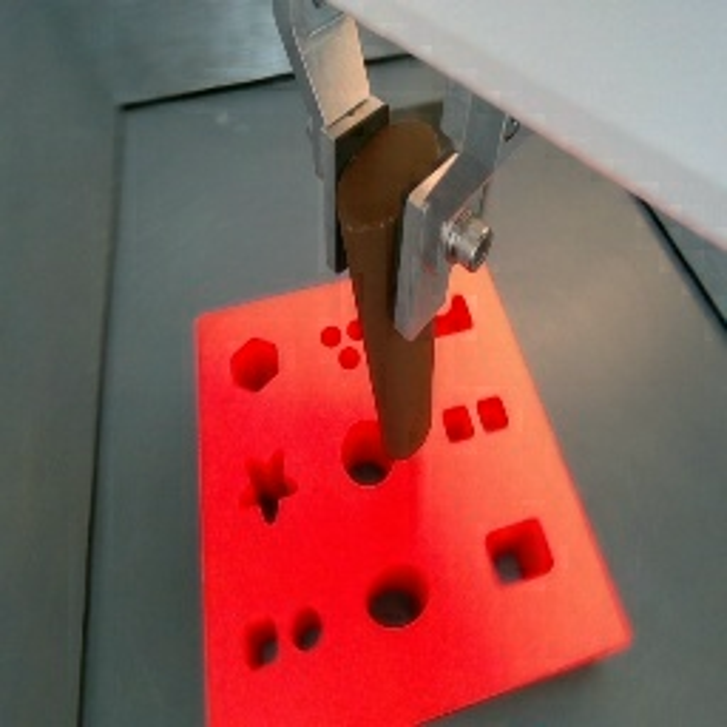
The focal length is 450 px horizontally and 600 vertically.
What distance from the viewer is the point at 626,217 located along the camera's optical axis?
44.9cm

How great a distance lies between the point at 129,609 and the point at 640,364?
0.420m

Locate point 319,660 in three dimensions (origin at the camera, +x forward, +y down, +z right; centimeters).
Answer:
(23.9, 11.9, -1.9)

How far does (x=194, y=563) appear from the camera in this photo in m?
0.308

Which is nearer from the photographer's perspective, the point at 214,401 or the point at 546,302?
the point at 214,401

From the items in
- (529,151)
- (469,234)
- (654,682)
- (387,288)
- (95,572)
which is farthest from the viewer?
(529,151)

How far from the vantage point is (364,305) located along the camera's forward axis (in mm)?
144

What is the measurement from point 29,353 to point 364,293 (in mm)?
308

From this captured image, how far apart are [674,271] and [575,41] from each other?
17.75 inches

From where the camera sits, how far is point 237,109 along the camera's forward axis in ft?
1.741

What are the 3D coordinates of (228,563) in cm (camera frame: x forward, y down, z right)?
(26.0, 8.7, -7.4)

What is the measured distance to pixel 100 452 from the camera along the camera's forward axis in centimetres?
34.4

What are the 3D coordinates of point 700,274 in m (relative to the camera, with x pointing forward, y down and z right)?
(0.408, -0.064, 0.320)

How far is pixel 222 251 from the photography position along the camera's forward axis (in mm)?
433

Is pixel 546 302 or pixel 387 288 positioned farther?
pixel 546 302

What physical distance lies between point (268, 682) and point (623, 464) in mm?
280

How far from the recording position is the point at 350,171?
0.129m

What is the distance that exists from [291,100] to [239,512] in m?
0.405

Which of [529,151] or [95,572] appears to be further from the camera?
[529,151]

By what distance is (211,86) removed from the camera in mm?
538

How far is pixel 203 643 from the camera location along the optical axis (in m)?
0.287

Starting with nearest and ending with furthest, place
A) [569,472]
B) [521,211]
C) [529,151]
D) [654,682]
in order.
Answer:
[654,682] → [569,472] → [521,211] → [529,151]

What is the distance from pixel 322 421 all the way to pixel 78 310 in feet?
0.766
